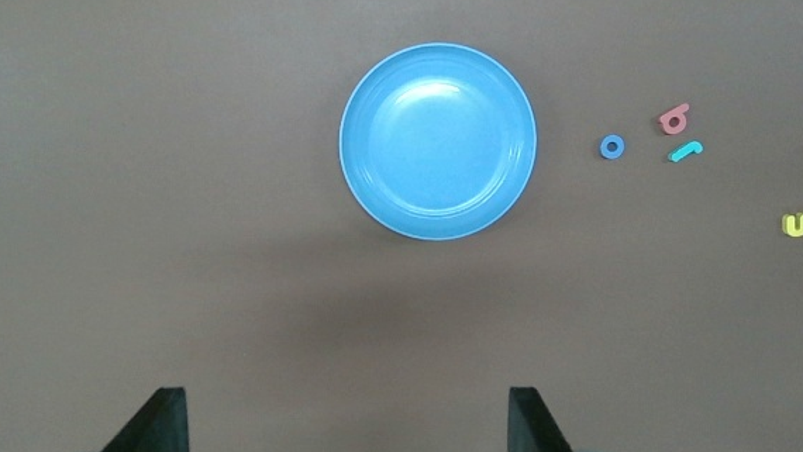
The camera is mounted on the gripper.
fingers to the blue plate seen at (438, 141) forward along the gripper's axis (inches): 16.1
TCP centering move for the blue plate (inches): right: 2.6; up: 3.2
